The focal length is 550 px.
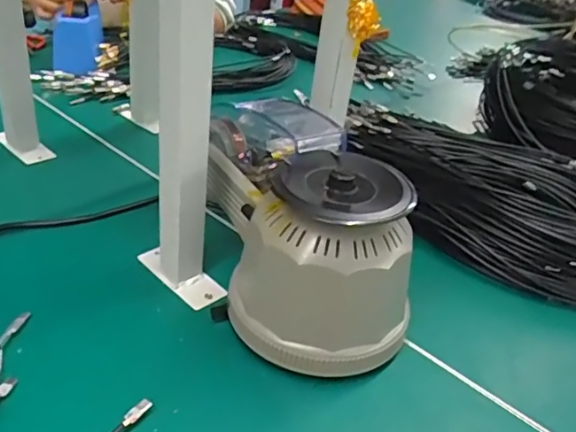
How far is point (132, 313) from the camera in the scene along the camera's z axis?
0.499 meters

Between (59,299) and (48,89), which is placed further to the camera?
(48,89)

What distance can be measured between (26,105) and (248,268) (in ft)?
1.321

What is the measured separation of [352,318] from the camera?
472 mm

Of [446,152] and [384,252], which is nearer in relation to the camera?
[384,252]

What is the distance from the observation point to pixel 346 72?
55.9 centimetres

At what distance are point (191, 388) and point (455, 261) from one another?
0.328m

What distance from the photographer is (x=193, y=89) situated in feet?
1.407

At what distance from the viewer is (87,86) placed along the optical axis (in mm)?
870

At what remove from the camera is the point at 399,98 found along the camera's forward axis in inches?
43.05

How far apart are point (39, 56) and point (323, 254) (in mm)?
841

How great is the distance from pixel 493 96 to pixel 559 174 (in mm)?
228

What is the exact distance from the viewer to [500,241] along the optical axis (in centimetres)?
59.9

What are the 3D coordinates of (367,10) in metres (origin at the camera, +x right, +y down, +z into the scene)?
(0.076, -0.198, 0.530)

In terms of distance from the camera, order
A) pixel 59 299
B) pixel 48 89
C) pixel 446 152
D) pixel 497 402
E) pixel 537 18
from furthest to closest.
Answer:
1. pixel 537 18
2. pixel 48 89
3. pixel 446 152
4. pixel 59 299
5. pixel 497 402

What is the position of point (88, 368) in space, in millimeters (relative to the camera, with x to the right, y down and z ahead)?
(-161, 123, 444)

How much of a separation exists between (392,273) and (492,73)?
622 millimetres

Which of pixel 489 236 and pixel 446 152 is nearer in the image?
pixel 489 236

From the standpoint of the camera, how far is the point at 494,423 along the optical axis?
43.7 cm

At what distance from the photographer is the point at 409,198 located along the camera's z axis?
43.9cm

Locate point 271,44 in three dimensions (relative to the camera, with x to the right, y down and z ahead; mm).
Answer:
(-34, -355, 1143)

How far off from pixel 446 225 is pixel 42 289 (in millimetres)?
423

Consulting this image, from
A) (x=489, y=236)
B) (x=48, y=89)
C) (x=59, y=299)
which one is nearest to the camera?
(x=59, y=299)
